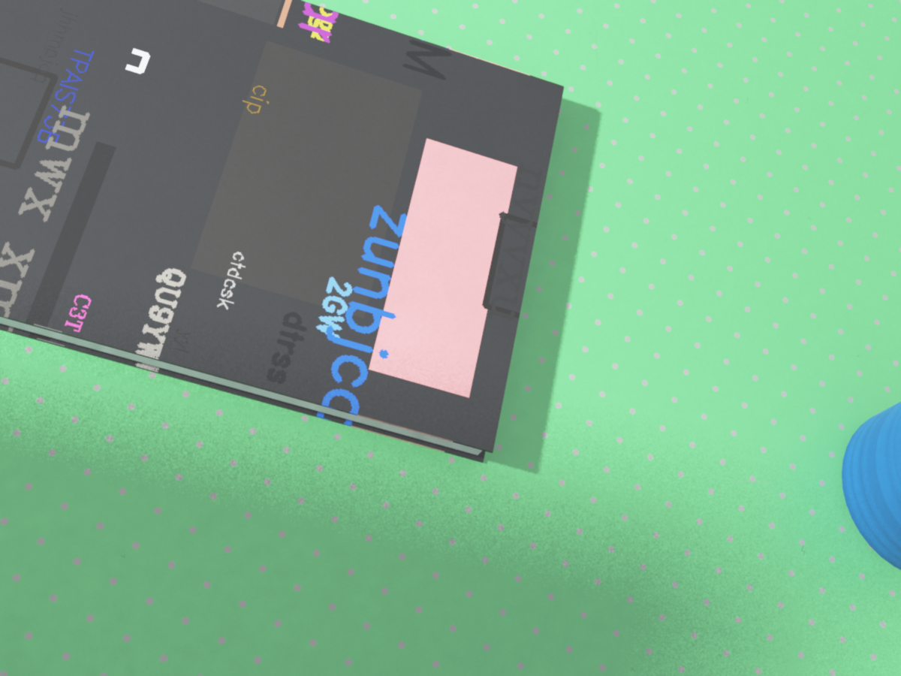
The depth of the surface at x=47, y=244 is 313 mm.
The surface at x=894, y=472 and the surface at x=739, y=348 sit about 61 mm from each other.
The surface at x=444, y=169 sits 352 mm from the camera.
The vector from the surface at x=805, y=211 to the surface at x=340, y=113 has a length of 163 mm.
